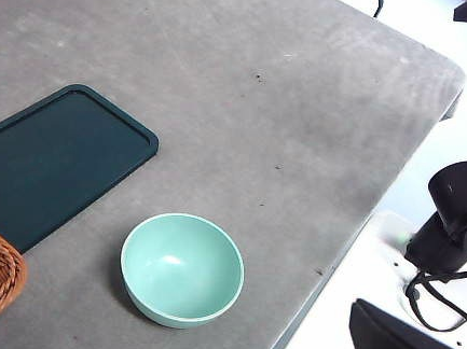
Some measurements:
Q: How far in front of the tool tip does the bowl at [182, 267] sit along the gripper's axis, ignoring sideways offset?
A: 36.1 centimeters
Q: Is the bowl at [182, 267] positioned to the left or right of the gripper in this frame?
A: Right
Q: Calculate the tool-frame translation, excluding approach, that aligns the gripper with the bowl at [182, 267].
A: Right by 1.2 centimeters, down by 18.4 centimeters
